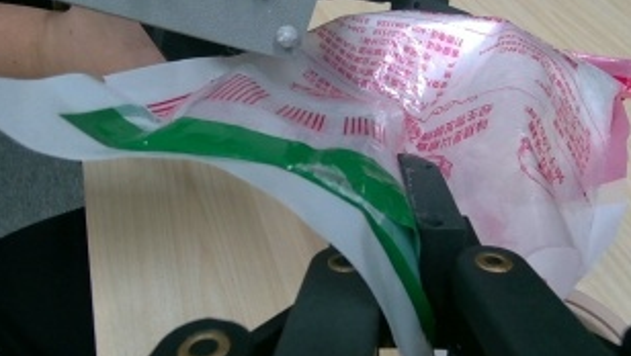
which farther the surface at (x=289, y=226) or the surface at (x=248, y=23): the surface at (x=289, y=226)
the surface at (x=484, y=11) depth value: 40.0 centimeters
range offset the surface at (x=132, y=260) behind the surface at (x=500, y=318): 22.8 centimeters
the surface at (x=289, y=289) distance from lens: 26.8 centimeters
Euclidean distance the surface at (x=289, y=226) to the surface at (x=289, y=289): 4.2 centimeters
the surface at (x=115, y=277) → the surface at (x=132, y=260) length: 1.3 centimeters
